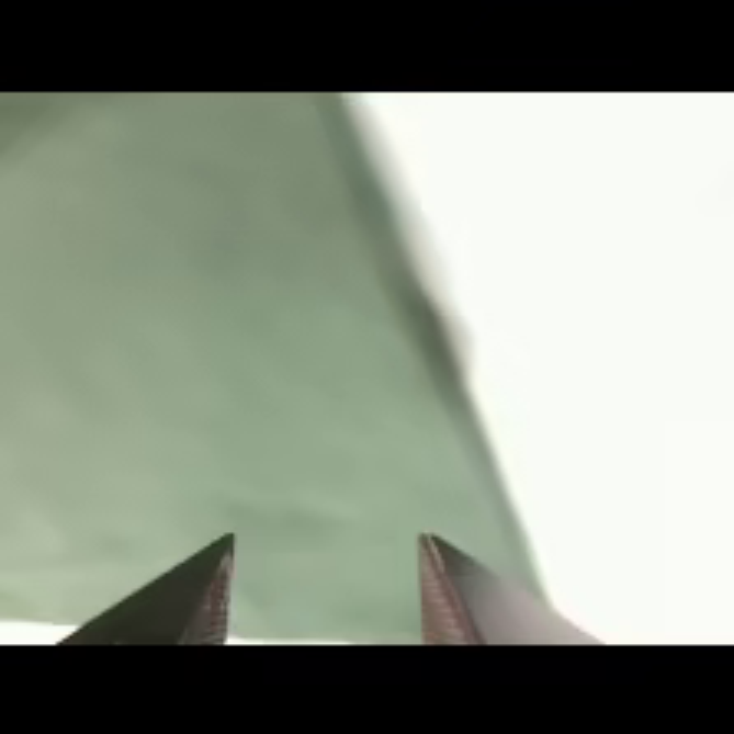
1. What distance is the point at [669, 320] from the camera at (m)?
~0.176 m
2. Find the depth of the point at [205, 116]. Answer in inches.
~8.0 in
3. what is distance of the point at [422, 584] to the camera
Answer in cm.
~18.8 cm
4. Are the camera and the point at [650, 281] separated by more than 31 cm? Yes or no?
no
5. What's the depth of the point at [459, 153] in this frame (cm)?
~18.2 cm
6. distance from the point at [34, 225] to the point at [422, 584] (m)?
~0.174 m
